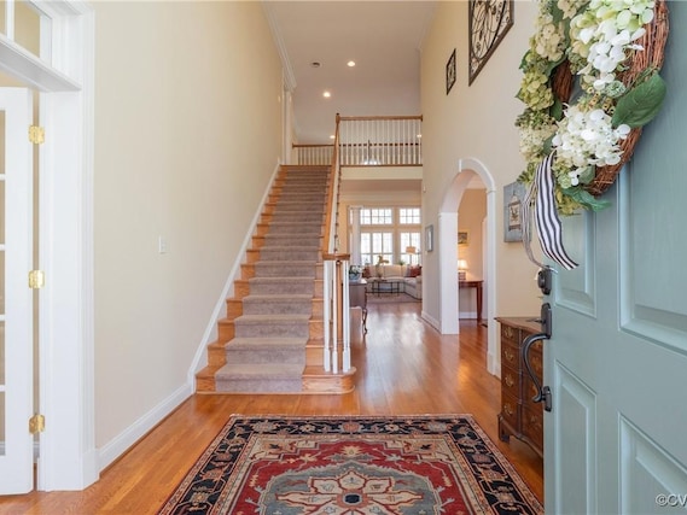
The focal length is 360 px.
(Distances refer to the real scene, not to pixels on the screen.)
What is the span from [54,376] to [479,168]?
3.79 m

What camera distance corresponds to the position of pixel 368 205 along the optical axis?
1175 centimetres

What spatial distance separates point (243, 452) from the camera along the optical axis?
2.15m

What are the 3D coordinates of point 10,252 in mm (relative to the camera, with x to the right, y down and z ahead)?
(-1622, -23, 1783)

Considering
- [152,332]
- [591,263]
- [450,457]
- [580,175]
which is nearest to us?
[580,175]

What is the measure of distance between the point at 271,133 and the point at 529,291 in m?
4.97

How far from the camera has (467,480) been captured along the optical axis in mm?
1853

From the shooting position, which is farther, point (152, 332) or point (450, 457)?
point (152, 332)

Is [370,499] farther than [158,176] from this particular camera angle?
No

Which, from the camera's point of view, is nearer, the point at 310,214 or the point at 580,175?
the point at 580,175

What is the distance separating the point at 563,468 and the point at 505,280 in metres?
2.43

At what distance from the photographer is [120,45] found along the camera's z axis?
7.12 feet

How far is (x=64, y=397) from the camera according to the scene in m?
1.81

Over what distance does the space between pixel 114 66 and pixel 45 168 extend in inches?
28.9

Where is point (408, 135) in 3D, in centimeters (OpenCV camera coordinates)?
(140, -261, 781)

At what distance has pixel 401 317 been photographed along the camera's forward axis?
7022mm

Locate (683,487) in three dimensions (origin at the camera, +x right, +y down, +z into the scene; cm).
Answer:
(56, 38, 60)

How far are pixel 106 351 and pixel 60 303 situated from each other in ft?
1.24

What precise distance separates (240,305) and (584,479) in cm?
343

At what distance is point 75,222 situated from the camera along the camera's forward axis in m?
1.83

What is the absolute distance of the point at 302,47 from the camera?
6840 millimetres

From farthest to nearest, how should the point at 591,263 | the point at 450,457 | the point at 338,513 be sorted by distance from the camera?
the point at 450,457, the point at 338,513, the point at 591,263

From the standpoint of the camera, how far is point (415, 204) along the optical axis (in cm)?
1193
